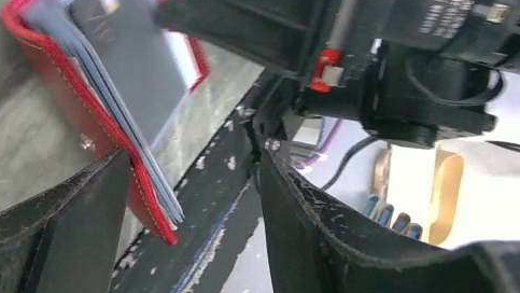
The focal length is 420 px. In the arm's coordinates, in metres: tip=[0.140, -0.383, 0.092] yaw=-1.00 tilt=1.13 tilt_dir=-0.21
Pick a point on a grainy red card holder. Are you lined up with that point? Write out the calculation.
Grainy red card holder: at (85, 111)
Spot straight below the gripper: (83, 136)
Error right in the picture: about -0.009 m
Error up in the picture: about 0.014 m
Picture right, in the arm's axes = (cos(yaw), sin(yaw)) = (cos(-1.00), sin(-1.00)) = (0.540, -0.841)
Picture up, in the arm's axes = (-sin(yaw), cos(yaw)) = (0.841, 0.540)
Move = error right * picture right + error up * picture up = -0.009 * (0.540, -0.841) + 0.014 * (0.841, 0.540) = (0.007, 0.015) m
New position = tip + move = (0.140, -0.383) + (0.007, 0.015) = (0.147, -0.368) m
Distance to move = sqrt(0.007^2 + 0.015^2) = 0.017 m
Lined up (within 0.02 m)? 0.017 < 0.02, so yes
